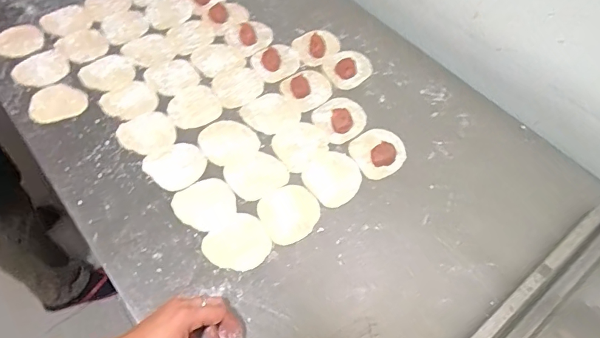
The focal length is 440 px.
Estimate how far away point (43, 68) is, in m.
0.699
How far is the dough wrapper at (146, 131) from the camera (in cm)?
64.1
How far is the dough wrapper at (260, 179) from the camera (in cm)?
60.7
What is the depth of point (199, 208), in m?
0.576
